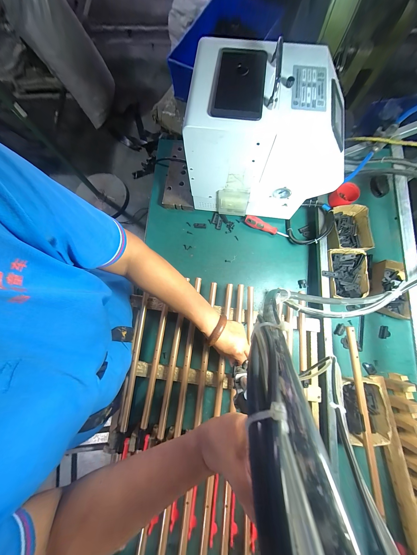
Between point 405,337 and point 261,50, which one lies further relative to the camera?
point 405,337

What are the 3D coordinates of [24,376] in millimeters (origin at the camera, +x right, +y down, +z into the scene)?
(-181, 98, 184)

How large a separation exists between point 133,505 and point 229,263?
49.7 cm

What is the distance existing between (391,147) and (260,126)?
39.9 cm

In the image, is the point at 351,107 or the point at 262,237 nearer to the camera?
the point at 262,237

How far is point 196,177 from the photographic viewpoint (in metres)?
0.458

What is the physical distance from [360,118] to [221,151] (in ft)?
5.083

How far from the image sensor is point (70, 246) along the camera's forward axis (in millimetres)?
225

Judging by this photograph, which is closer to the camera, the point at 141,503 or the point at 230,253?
the point at 141,503

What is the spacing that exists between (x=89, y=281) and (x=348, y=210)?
2.278ft

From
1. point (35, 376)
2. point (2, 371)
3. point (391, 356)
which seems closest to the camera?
point (2, 371)

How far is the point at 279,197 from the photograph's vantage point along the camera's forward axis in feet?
1.619

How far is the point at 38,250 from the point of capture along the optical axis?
0.193 meters

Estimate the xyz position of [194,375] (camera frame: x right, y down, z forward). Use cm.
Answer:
(-3.4, 24.4, 46.5)

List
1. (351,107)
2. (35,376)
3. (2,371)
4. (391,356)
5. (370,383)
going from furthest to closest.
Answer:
(351,107) > (391,356) > (370,383) > (35,376) > (2,371)

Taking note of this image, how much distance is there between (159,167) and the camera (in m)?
0.673

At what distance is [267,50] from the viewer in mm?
359

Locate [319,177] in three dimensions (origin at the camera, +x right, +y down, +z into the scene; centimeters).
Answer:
(25.0, -22.5, 42.3)

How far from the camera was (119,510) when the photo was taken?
8.19 inches

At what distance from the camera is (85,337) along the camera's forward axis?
0.810 feet

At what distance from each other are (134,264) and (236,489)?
312 millimetres

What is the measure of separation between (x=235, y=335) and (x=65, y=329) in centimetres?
29.9

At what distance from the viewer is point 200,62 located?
349 mm
